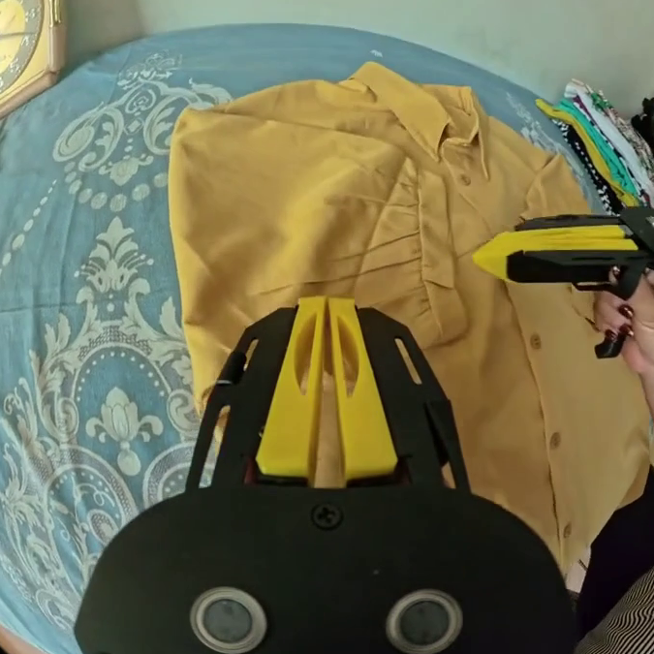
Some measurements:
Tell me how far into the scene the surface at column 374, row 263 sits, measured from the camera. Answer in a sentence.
The camera is separated from the surface at column 374, row 263 by 23.5 centimetres.
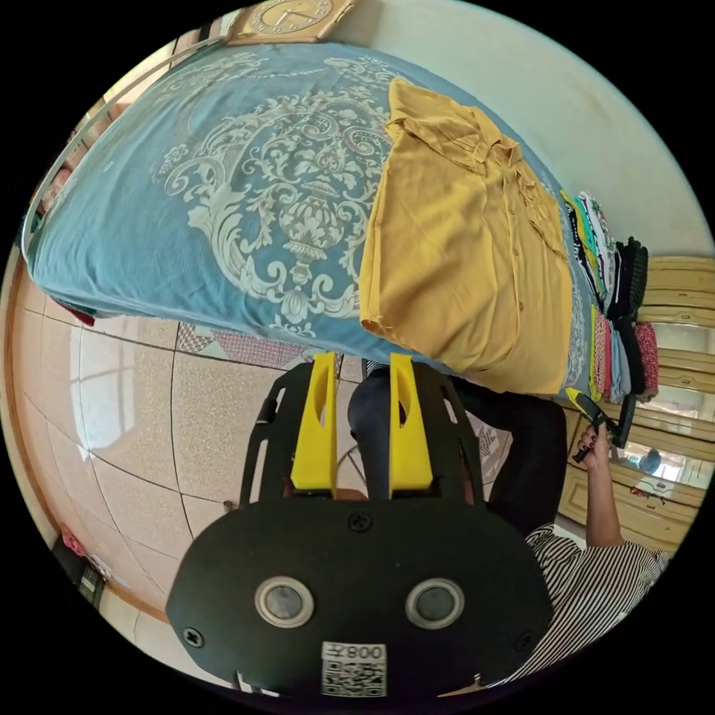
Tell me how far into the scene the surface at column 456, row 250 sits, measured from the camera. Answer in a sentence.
The camera is separated from the surface at column 456, row 250 by 27.0 centimetres.
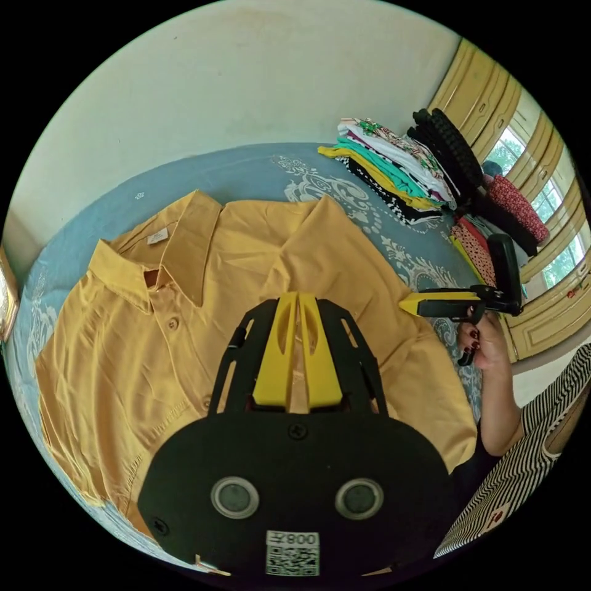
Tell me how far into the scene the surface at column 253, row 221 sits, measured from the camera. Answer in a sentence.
The camera is separated from the surface at column 253, row 221 by 28.7 centimetres.
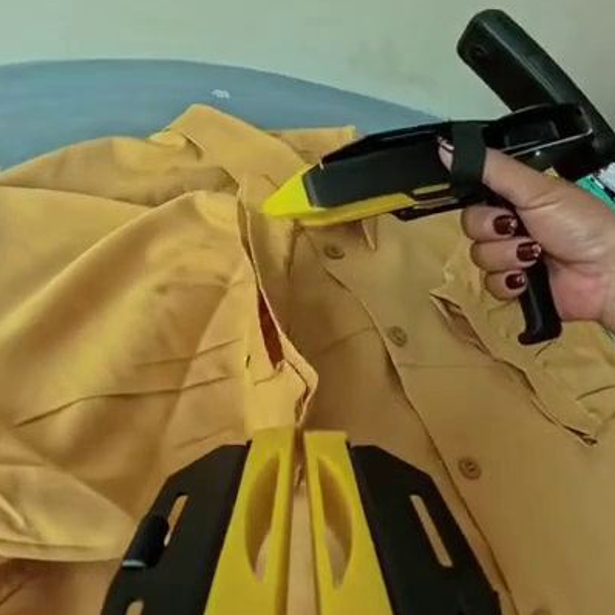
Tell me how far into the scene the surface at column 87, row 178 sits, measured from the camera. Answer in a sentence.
The camera is separated from the surface at column 87, row 178 by 36.0 centimetres.
